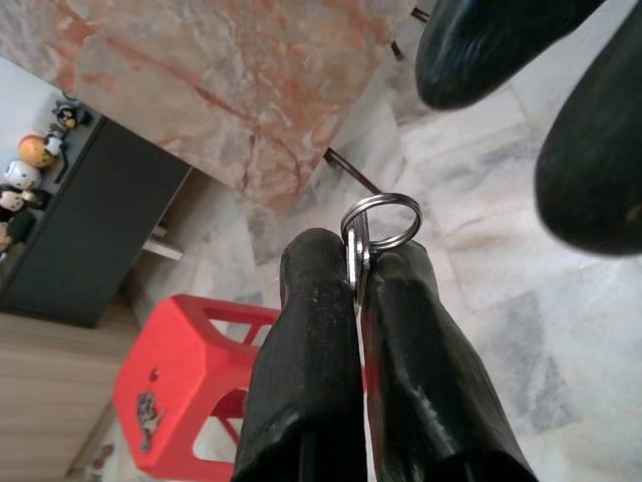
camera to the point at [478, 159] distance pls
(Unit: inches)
41 in
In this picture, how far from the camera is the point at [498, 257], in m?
0.93 m
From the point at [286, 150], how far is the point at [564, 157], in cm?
94 cm
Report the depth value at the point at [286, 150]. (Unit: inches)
39 in
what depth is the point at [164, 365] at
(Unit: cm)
82 cm
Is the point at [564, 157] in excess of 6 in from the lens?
no
